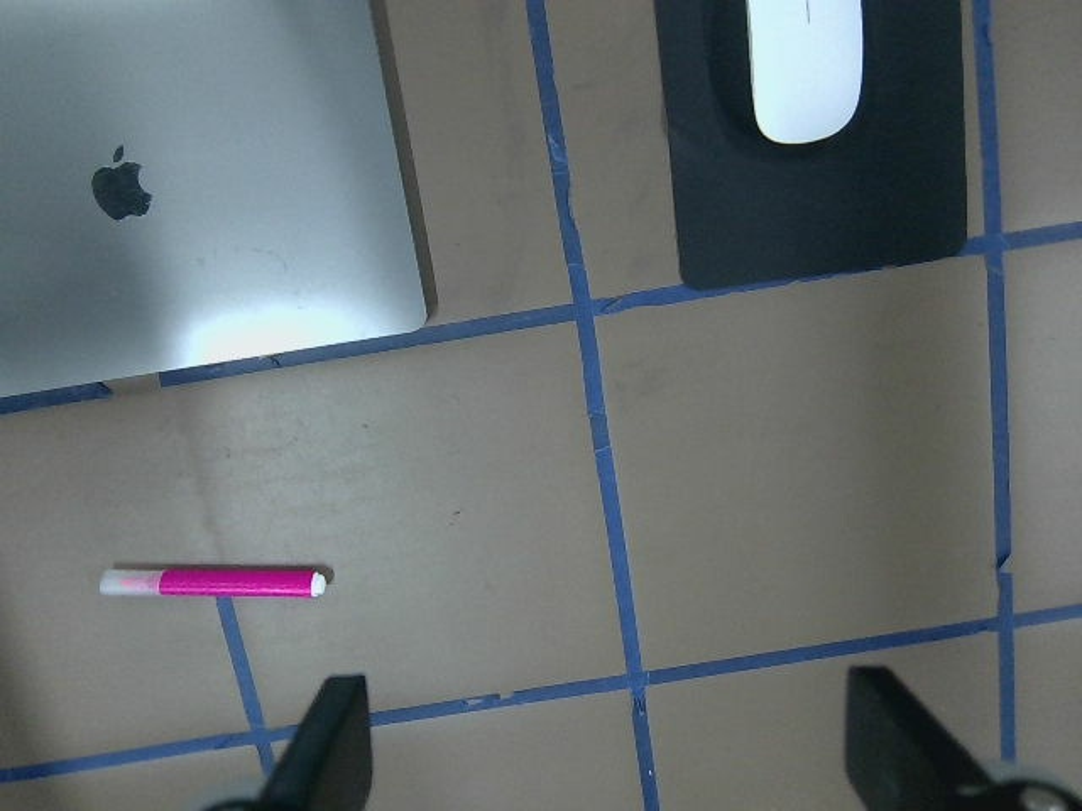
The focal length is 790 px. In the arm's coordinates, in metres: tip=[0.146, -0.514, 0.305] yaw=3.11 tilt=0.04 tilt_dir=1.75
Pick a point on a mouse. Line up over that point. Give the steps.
Mouse: at (805, 43)
Spot straight below the gripper: (561, 426)
Offset right in the image ~ 0.129 m
Offset up in the image ~ 0.202 m
Image right, in the arm's axes = (cos(yaw), sin(yaw)) = (cos(3.11), sin(3.11)) = (-1.000, 0.032)
Image up, in the arm's axes = (-sin(yaw), cos(yaw)) = (-0.032, -1.000)
Move = offset right * image right + offset up * image up = 0.129 * (-1.000, 0.032) + 0.202 * (-0.032, -1.000) = (-0.135, -0.198) m
Goal = tip + move = (0.146, -0.514) + (-0.135, -0.198) = (0.011, -0.712) m
Distance to move = sqrt((-0.135)**2 + (-0.198)**2) = 0.240 m
Lined up before the move (within 0.02 m)? 0.240 >= 0.02, so no
